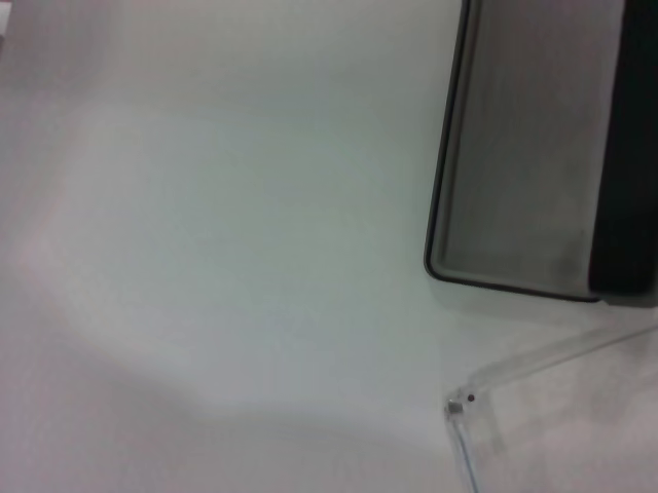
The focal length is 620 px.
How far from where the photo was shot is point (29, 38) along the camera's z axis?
0.874 ft

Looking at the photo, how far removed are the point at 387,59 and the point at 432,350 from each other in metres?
0.124

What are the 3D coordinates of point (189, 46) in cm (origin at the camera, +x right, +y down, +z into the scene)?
(-6.2, -8.6, 26.6)

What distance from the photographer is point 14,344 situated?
255 millimetres

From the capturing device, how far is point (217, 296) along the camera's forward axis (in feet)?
0.835

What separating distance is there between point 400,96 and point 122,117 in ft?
0.382

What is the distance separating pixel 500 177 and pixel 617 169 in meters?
0.077

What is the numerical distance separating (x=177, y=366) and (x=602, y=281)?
0.534 feet

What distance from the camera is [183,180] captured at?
259 mm

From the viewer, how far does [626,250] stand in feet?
0.576

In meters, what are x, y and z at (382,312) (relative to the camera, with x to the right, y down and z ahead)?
(0.019, 0.026, 0.252)

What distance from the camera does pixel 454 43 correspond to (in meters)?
0.264

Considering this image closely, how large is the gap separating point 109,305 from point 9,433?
6.4 cm

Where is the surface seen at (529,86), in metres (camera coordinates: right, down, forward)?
(0.080, -0.067, 0.259)

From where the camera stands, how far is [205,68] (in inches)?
10.44

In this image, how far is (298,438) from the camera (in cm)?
24.8

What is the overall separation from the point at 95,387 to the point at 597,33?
25.1 cm

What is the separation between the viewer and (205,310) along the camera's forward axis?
25.4 centimetres
